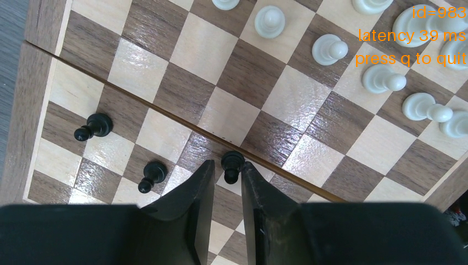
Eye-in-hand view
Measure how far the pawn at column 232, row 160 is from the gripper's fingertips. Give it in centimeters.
0.5 centimeters
